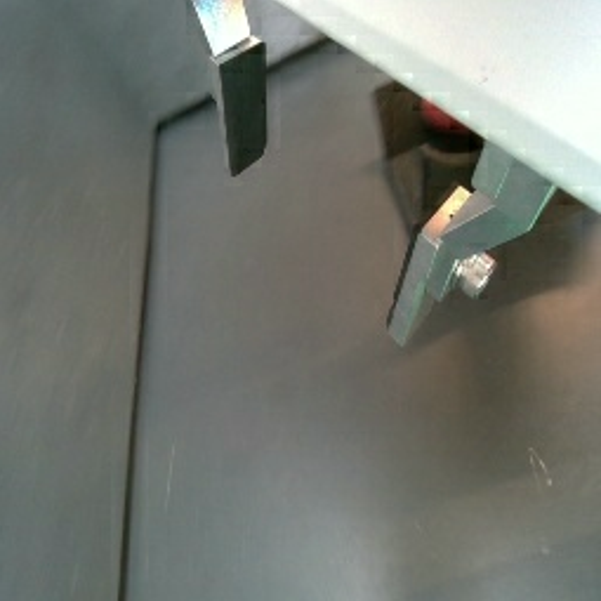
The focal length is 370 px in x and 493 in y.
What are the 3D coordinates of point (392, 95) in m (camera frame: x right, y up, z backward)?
(0.067, 0.112, -0.269)

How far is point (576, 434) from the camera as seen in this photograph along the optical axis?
184 millimetres

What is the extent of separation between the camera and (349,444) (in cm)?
21.1

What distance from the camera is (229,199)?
0.320 meters

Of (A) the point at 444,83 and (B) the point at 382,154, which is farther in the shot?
(B) the point at 382,154

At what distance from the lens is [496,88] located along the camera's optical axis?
6.6 centimetres

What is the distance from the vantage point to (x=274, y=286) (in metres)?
0.269

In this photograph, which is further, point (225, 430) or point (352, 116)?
point (352, 116)

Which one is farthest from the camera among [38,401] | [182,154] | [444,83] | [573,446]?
[182,154]

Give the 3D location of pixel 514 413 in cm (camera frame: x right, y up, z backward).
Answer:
(11.3, -4.5, -19.4)

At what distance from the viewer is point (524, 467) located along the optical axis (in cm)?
18.4

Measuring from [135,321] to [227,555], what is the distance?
14.7 centimetres

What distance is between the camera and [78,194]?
294 mm

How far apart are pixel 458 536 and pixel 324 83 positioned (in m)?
0.299

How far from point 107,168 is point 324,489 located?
10.83 inches

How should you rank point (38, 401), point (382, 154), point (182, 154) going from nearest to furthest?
point (38, 401)
point (382, 154)
point (182, 154)

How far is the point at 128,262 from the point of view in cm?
29.5

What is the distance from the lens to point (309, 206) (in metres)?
0.291

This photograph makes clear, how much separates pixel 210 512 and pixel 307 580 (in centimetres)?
6.4

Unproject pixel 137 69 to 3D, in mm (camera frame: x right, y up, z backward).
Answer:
(-169, 180, -377)

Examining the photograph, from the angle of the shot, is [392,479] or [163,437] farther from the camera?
[163,437]

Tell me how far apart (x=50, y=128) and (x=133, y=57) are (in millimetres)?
114

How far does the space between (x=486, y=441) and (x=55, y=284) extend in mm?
284
